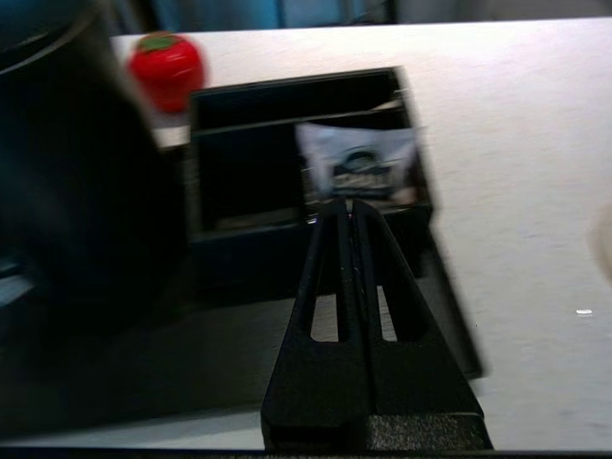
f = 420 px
(1) Where along the depth axis is the point at <196, 269>, counting from the camera, in cm?
Solution: Maybe 32.8 centimetres.
(2) What distance separates the kettle at <32, 178> from the camera, in cm?
Solution: Estimated at 22.8 centimetres.
(3) How far apart are the point at <555, 168> and the kettle at <32, 178> in real space, point to point, in cm?
Solution: 41.2 centimetres or so.
